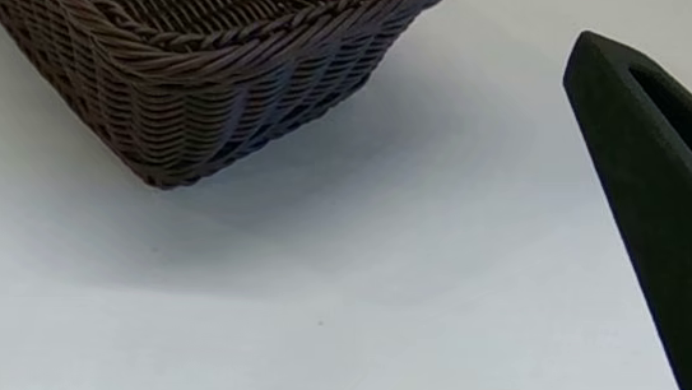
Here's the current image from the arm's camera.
Point (419, 256) lies at roughly 348 millimetres from the camera.
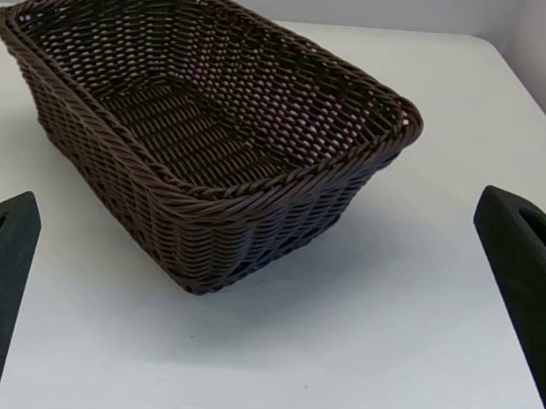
The dark basket near (203, 114) lies at roughly 500 millimetres from the camera.
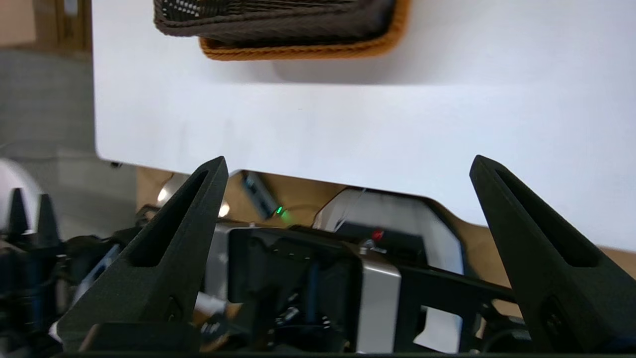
The dark basket near (273, 17) lies at roughly 358 millimetres from the camera.
